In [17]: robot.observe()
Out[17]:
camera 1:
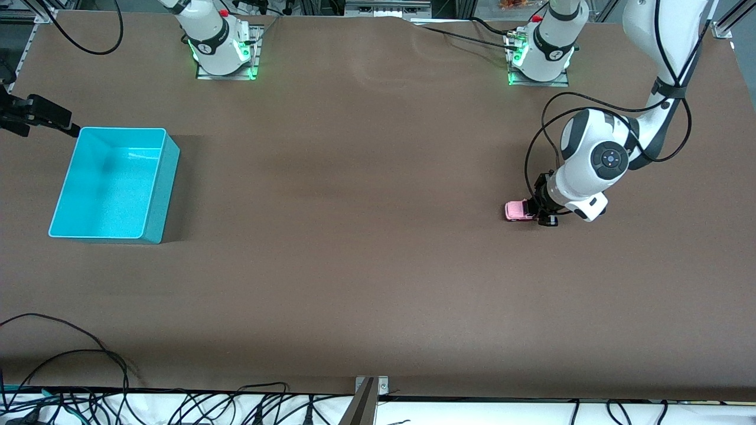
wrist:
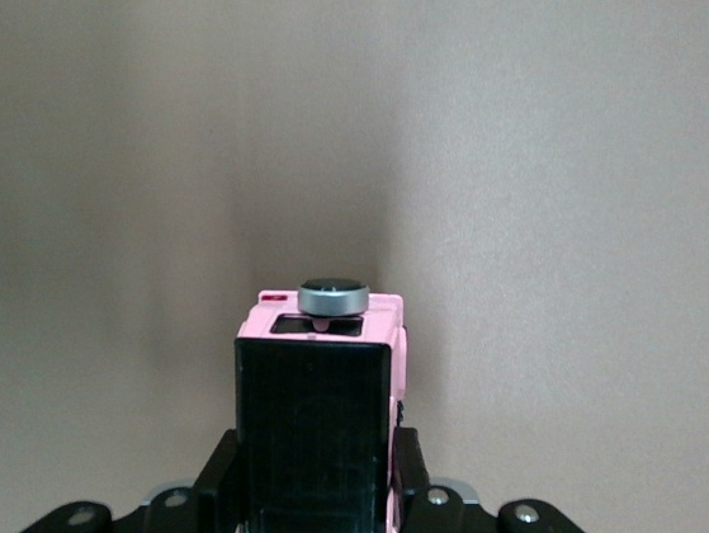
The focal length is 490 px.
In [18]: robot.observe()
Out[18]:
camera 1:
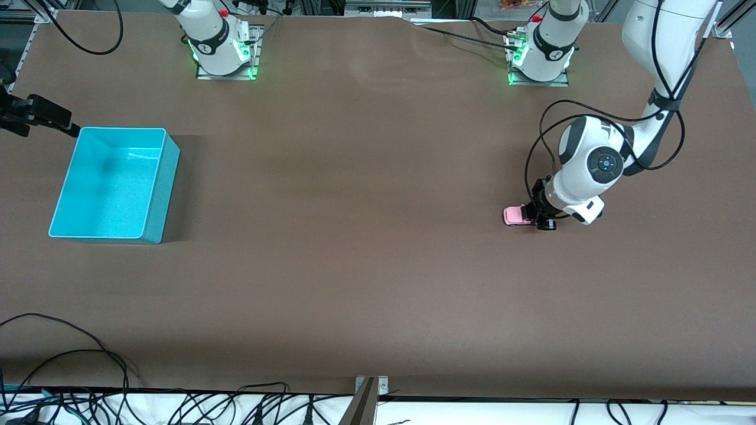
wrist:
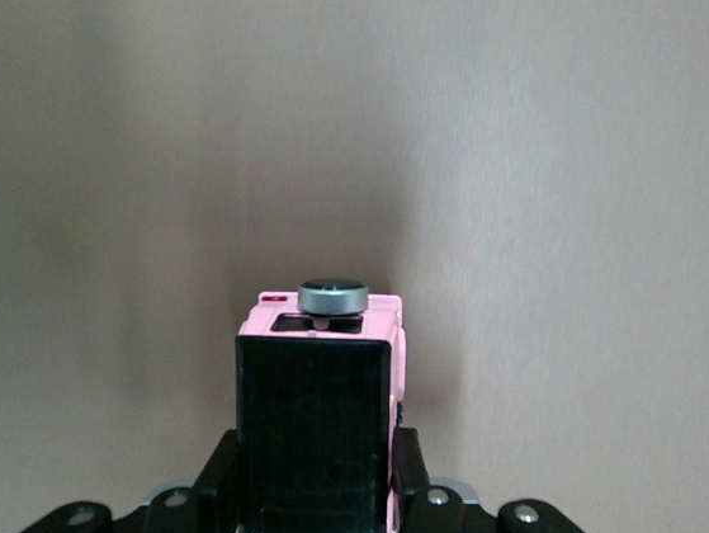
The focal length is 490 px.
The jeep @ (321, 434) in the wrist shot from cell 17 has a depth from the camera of 12.5 centimeters.
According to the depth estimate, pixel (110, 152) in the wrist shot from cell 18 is 17.3 centimeters from the camera.
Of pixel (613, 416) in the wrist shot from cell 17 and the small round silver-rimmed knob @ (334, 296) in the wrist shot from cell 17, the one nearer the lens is the small round silver-rimmed knob @ (334, 296) in the wrist shot from cell 17.
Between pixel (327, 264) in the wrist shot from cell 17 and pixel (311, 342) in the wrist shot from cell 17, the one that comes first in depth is pixel (311, 342) in the wrist shot from cell 17.
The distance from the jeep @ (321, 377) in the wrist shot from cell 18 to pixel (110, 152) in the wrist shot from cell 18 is 11.5 centimeters.
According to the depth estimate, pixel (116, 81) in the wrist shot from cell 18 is 17.0 centimeters from the camera.
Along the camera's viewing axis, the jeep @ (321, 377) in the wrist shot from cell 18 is 12.4 centimeters out.
